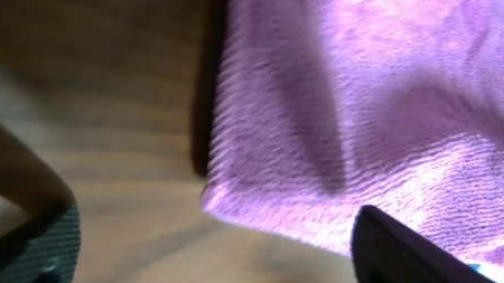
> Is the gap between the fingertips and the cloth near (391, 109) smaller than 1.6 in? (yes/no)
no
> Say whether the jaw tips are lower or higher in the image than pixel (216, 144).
lower
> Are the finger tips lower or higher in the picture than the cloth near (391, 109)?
lower
